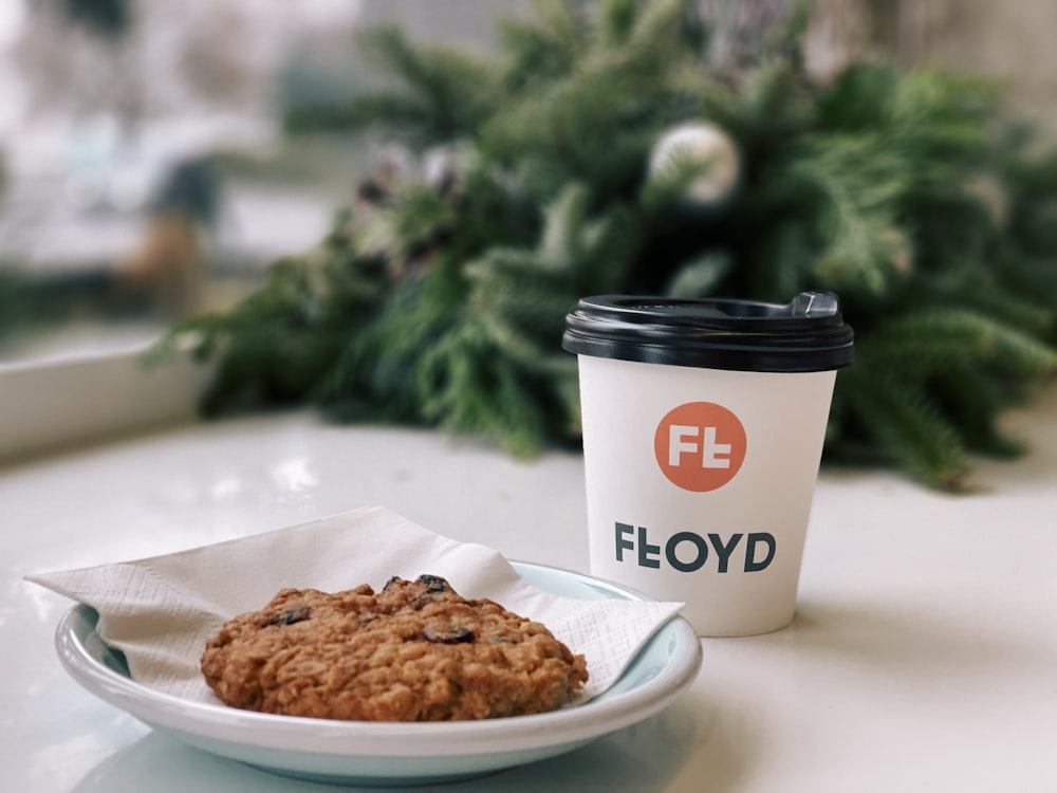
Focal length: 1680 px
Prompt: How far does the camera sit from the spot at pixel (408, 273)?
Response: ~98.7 cm

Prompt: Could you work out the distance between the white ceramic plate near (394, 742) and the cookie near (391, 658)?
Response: ~3.7 cm

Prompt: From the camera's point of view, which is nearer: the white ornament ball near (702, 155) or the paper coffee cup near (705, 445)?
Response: the paper coffee cup

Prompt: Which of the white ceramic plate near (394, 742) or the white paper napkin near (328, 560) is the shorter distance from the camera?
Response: the white ceramic plate

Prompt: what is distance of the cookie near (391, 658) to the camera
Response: ~44.4 cm

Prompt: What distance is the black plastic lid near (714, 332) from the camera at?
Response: ~52.2 cm

